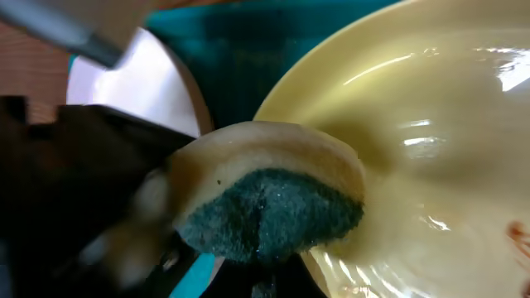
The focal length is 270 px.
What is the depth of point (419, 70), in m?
0.102
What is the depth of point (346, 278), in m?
0.134
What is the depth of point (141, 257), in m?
0.085
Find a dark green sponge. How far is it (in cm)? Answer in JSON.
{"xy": [280, 213], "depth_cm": 7.7}
